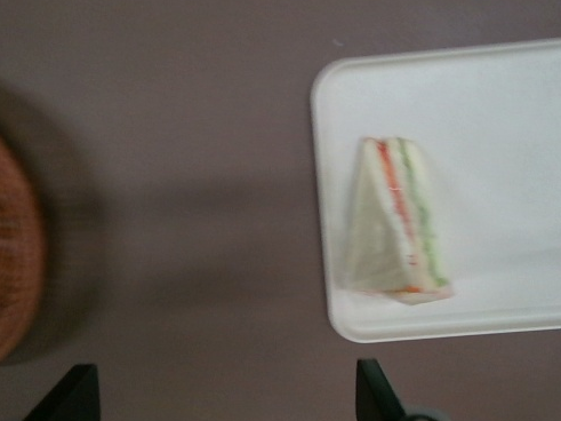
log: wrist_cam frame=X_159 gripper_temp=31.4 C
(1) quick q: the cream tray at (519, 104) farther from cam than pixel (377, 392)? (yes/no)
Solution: yes
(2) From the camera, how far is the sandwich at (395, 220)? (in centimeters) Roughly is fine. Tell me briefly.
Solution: Looks like 41 centimetres.
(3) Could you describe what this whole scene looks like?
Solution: A wedge-shaped sandwich in clear wrapping sits on a white tray, on a plain brownish-grey surface. Part of a round, reddish-brown woven object shows at the left edge. Two dark gripper fingers poke in along the bottom.
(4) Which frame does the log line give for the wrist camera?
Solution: Frame X_159
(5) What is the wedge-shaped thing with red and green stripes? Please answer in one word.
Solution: Sandwich
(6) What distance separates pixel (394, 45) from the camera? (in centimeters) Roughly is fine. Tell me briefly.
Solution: I'd estimate 39 centimetres.
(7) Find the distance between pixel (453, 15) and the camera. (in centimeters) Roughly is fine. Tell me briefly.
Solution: It's 38 centimetres away.
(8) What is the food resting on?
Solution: The food is resting on a white tray with rounded corners.
